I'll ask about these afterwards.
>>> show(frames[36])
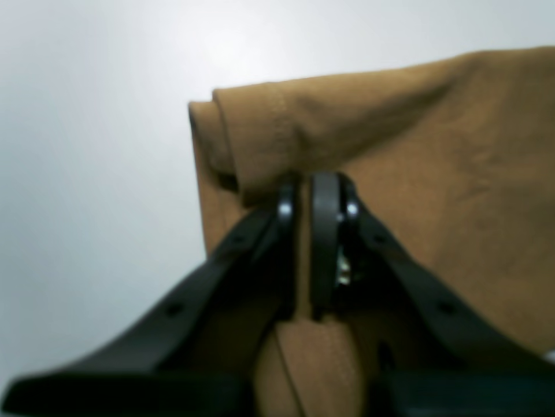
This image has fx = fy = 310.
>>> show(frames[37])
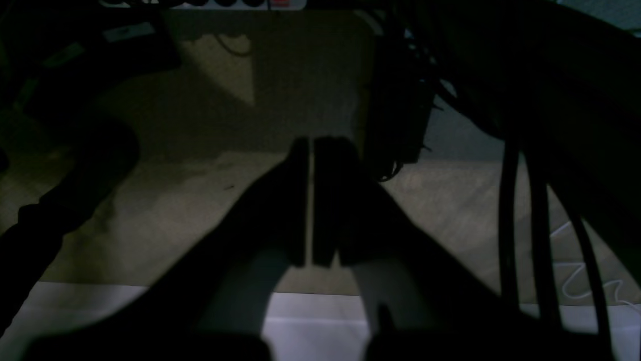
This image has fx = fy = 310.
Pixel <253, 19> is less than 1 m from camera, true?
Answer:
yes
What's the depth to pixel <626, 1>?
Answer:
0.550 m
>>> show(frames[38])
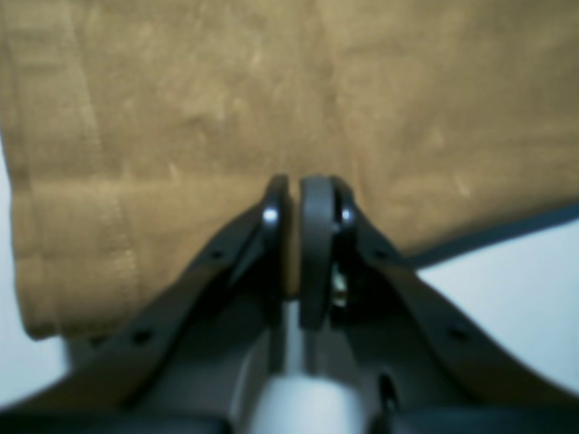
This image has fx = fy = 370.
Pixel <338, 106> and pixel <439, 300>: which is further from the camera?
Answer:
pixel <338, 106>
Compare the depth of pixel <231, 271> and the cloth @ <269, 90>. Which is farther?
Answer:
the cloth @ <269, 90>
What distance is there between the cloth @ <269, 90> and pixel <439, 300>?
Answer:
0.096 m
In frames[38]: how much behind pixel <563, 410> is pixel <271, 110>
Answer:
0.092 m
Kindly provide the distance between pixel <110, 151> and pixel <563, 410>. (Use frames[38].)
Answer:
0.127 m
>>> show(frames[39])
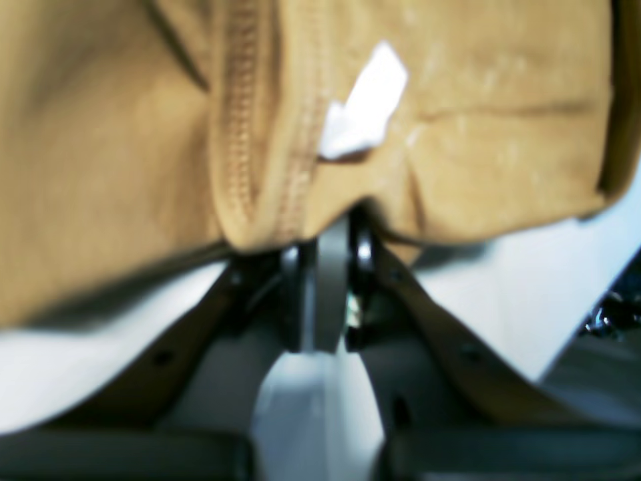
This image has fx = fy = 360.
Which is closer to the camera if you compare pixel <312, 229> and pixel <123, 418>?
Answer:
pixel <123, 418>
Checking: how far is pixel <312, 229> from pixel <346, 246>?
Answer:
0.010 m
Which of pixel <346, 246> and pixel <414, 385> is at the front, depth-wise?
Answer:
pixel <414, 385>
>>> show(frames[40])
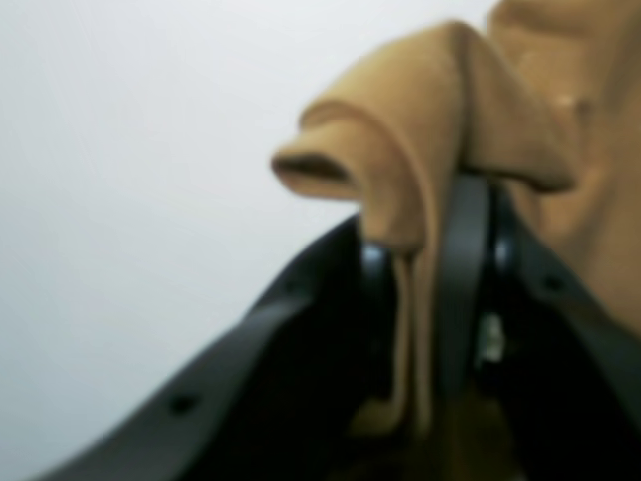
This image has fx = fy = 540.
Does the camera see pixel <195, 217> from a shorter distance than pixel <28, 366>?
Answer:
yes
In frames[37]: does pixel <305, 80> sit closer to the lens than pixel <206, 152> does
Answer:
yes
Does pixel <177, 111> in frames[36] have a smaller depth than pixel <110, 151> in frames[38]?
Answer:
no
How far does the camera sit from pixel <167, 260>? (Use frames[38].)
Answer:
0.113 m
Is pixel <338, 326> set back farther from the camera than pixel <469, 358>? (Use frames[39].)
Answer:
yes
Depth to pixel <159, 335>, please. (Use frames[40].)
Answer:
0.170 m
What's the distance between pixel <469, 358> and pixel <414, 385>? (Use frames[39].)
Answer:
0.013 m
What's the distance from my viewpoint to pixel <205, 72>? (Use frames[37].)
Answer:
0.619 m
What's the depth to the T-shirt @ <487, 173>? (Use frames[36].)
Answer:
0.130 m
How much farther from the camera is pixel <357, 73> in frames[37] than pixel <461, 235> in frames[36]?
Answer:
0.483 m
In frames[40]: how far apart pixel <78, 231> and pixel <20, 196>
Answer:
0.016 m
